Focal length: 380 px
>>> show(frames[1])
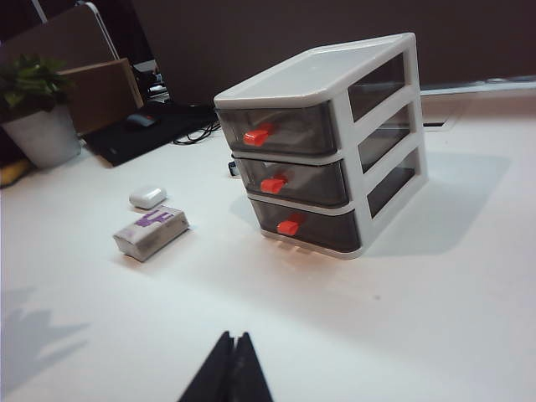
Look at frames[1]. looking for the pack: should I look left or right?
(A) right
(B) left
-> B
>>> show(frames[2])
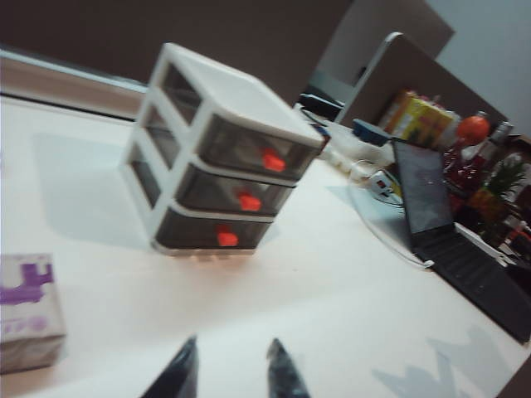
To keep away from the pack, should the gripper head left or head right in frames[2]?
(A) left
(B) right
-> B
